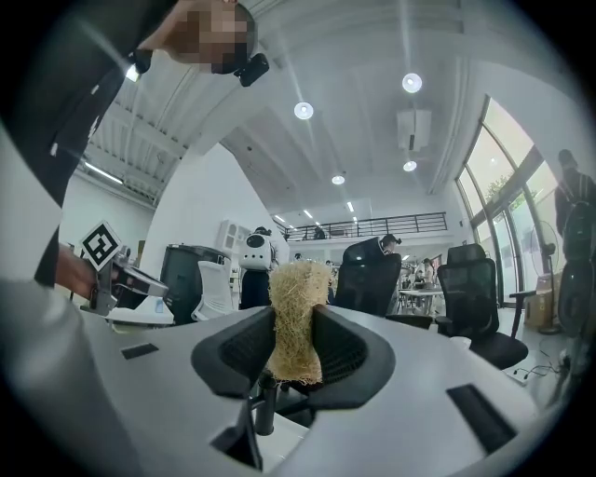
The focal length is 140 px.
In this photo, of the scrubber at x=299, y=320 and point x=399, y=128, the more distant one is point x=399, y=128.
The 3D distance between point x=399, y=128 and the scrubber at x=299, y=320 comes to 5.14 m.
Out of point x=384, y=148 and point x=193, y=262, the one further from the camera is point x=384, y=148.
